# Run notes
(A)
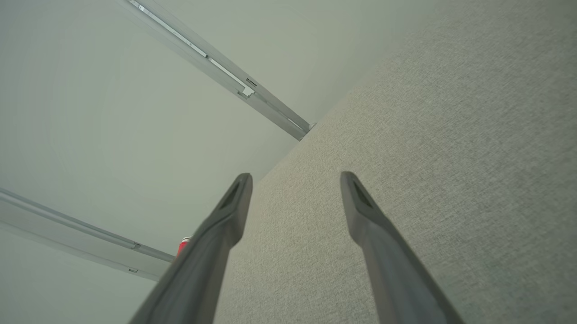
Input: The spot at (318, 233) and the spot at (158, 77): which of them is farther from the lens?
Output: the spot at (158, 77)
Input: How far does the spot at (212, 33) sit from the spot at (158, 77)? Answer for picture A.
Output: about 0.192 m
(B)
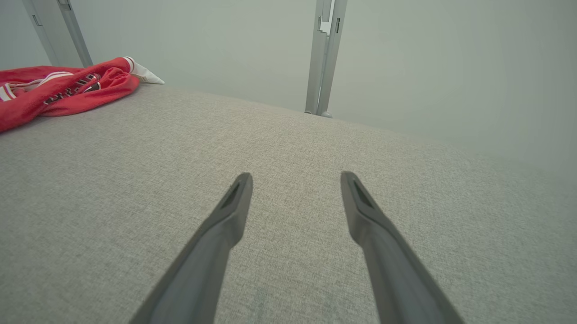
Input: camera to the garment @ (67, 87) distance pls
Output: about 0.320 m
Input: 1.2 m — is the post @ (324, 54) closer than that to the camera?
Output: yep
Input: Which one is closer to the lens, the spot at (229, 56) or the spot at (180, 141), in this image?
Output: the spot at (180, 141)
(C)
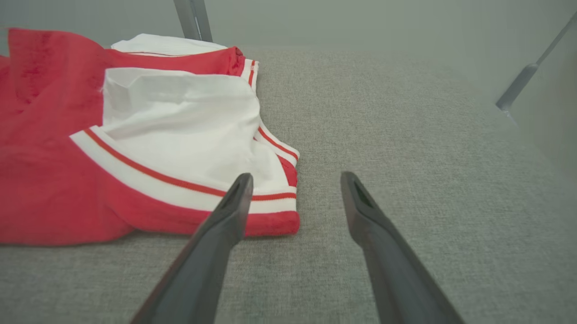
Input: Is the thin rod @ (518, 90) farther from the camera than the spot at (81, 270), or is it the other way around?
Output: the thin rod @ (518, 90)
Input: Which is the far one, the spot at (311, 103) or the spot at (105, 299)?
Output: the spot at (311, 103)
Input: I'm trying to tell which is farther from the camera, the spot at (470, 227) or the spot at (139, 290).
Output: the spot at (470, 227)
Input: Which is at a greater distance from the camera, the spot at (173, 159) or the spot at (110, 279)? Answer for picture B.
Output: the spot at (173, 159)
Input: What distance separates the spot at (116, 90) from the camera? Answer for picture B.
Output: about 0.352 m
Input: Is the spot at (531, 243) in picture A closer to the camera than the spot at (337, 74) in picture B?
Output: yep
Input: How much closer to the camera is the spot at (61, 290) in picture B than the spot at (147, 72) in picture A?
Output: 0.452 m
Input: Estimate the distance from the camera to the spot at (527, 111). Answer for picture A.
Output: about 0.151 m
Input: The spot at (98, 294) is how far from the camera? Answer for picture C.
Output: about 0.109 m
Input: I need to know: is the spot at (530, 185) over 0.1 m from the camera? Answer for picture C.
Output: yep
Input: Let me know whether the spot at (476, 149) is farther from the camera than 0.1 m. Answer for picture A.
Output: yep
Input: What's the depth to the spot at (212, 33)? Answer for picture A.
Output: about 0.557 m
